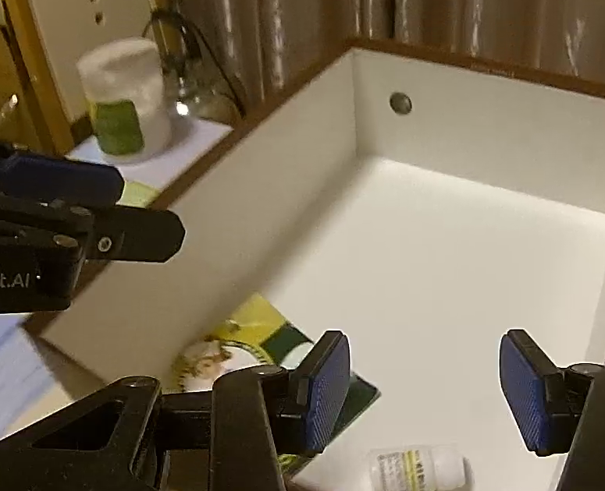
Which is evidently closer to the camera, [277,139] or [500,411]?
[500,411]

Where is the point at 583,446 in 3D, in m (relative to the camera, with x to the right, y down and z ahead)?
(0.035, 0.027, 0.067)

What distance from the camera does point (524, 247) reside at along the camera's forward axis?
40.6 cm

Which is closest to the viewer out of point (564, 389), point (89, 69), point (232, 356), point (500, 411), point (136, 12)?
point (564, 389)

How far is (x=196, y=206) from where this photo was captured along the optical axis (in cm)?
34.1

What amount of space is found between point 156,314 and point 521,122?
0.29 meters

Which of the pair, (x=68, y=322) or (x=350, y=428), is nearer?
(x=68, y=322)

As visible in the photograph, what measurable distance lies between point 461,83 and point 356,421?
0.26 metres

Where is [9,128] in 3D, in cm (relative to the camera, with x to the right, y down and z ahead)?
(-59.5, -21.6, 104.4)

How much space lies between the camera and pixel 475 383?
329 mm

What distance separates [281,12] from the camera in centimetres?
140.2

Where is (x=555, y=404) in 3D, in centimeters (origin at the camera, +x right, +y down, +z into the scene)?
(4.2, 2.8, 9.0)

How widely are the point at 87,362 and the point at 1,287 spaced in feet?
0.56

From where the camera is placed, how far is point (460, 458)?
11.01 inches

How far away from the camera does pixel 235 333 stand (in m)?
0.38

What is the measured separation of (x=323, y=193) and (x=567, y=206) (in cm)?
19.8

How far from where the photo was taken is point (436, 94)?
434mm

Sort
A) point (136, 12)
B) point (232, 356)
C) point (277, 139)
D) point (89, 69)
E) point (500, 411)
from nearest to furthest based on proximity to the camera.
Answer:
point (500, 411) < point (232, 356) < point (277, 139) < point (89, 69) < point (136, 12)

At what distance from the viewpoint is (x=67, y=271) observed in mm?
144

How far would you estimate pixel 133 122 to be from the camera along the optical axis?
51.7cm

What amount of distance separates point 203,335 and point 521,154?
271 mm

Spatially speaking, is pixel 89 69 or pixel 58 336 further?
pixel 89 69

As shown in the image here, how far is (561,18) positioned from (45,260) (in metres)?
1.26
